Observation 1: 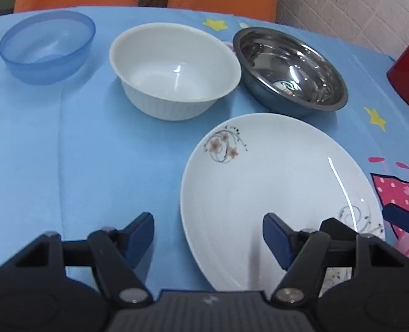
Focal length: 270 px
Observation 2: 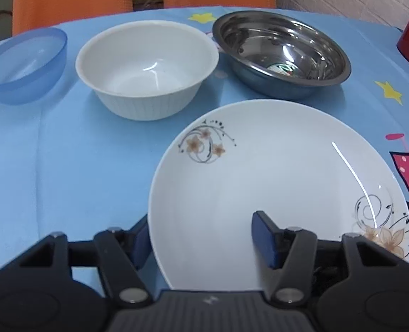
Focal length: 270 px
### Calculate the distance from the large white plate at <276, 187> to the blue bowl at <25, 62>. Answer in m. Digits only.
0.293

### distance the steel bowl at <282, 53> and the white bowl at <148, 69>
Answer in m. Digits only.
0.147

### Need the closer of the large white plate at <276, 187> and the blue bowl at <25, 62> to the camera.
large white plate

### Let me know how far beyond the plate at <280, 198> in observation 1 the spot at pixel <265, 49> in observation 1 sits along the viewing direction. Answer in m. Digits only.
0.074

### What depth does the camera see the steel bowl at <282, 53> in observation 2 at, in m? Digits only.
0.268

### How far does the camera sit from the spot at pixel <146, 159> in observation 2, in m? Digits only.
0.194

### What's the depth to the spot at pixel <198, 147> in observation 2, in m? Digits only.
0.181

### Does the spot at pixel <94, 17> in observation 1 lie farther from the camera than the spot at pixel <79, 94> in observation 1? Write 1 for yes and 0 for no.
1

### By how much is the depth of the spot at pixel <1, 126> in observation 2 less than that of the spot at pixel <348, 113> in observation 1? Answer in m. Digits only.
0.128

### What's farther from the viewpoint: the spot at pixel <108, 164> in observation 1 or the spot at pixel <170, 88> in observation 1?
spot at pixel <170, 88> in observation 1

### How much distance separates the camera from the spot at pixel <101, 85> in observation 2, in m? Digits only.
0.213

